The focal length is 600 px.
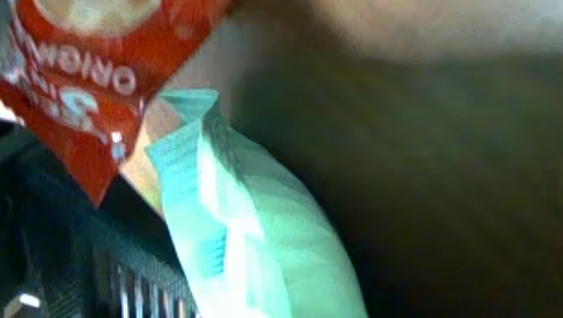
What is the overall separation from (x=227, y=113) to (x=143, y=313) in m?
0.05

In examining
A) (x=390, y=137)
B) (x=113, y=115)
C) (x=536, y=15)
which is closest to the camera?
(x=536, y=15)

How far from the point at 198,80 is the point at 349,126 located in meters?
0.05

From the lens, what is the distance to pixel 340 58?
73 millimetres

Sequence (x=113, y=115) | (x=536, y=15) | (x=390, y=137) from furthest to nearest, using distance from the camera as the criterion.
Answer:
(x=113, y=115) → (x=390, y=137) → (x=536, y=15)

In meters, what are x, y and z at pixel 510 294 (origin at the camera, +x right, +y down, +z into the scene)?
(0.024, 0.014, 0.063)

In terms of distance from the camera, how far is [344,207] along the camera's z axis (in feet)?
0.29

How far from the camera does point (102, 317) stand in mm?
134

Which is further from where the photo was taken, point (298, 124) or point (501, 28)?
point (298, 124)

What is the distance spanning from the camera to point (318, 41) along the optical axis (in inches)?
3.01

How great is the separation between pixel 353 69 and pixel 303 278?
26 millimetres

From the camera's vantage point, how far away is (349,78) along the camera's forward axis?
0.07 metres

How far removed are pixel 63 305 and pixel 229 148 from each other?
0.236 ft

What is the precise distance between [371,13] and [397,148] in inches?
0.64

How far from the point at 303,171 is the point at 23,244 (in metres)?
0.08

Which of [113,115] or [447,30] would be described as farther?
[113,115]

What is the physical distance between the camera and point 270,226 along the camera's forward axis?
0.08 metres

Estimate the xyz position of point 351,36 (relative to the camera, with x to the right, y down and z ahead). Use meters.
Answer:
(0.008, -0.014, 0.069)

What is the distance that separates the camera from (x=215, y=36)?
4.20 inches

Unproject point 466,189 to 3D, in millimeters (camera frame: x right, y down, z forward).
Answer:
(19, 3, 62)

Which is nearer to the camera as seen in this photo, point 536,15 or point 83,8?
point 536,15

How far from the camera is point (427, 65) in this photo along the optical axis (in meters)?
0.06

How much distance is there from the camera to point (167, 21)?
0.08 m
